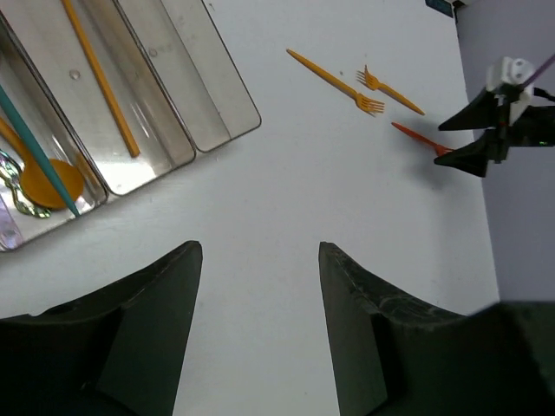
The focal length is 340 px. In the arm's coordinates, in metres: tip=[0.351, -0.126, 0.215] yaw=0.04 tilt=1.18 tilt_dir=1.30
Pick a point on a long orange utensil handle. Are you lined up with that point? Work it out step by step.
Long orange utensil handle: at (133, 149)
Going straight down, the gripper lands at: (136, 262)
Offset right in the image ≈ -0.013 m
Offset up in the image ≈ 0.103 m
Image right, in the arm's axes = (cos(yaw), sin(yaw)) = (cos(0.04), sin(0.04)) = (0.999, 0.040)
Image up, in the arm's axes = (-sin(yaw), cos(yaw)) = (-0.040, 0.999)
Move = offset right × image right + offset up × image up = -0.013 × (0.999, 0.040) + 0.103 × (-0.040, 0.999) = (-0.017, 0.102) m
New position = tip + move = (0.351, -0.126) + (-0.017, 0.102) = (0.334, -0.024) m
Length of the move = √((-0.017)² + 0.102²) = 0.103 m
Lined up (within 0.02 m)? 0.103 ≥ 0.02, so no
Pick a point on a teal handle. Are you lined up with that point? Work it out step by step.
Teal handle: at (20, 126)
Going straight down, the gripper lands at: (136, 262)
Offset right in the image ≈ -0.099 m
Offset up in the image ≈ 0.099 m
Image right, in the arm's axes = (cos(yaw), sin(yaw)) = (cos(0.04), sin(0.04)) = (0.999, 0.040)
Image up, in the arm's axes = (-sin(yaw), cos(yaw)) = (-0.040, 0.999)
Move = offset right × image right + offset up × image up = -0.099 × (0.999, 0.040) + 0.099 × (-0.040, 0.999) = (-0.103, 0.095) m
New position = tip + move = (0.351, -0.126) + (-0.103, 0.095) = (0.248, -0.031) m
Length of the move = √((-0.103)² + 0.095²) = 0.140 m
Lined up (within 0.02 m)? 0.140 ≥ 0.02, so no
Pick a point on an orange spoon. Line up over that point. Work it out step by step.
Orange spoon: at (37, 188)
Going straight down, the gripper lands at: (136, 262)
Offset right in the image ≈ -0.083 m
Offset up in the image ≈ 0.054 m
Image right, in the arm's axes = (cos(yaw), sin(yaw)) = (cos(0.04), sin(0.04)) = (0.999, 0.040)
Image up, in the arm's axes = (-sin(yaw), cos(yaw)) = (-0.040, 0.999)
Move = offset right × image right + offset up × image up = -0.083 × (0.999, 0.040) + 0.054 × (-0.040, 0.999) = (-0.085, 0.051) m
New position = tip + move = (0.351, -0.126) + (-0.085, 0.051) = (0.266, -0.075) m
Length of the move = √((-0.085)² + 0.051²) = 0.099 m
Already lined up (within 0.02 m)? 0.099 ≥ 0.02, so no
